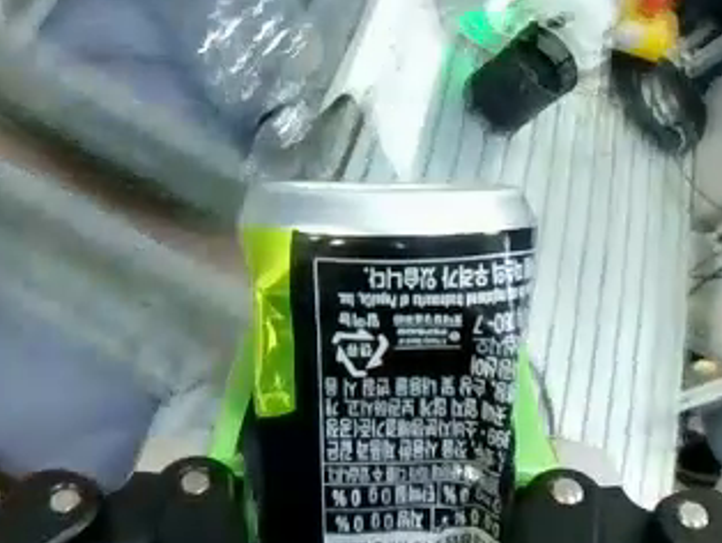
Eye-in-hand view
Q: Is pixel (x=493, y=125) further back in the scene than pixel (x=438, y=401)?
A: Yes.
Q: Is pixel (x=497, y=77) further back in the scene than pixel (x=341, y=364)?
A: Yes.
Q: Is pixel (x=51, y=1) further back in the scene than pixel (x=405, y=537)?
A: Yes.
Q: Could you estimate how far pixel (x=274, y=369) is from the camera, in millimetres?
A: 123 millimeters.
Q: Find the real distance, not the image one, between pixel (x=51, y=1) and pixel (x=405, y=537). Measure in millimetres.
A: 480 millimeters.
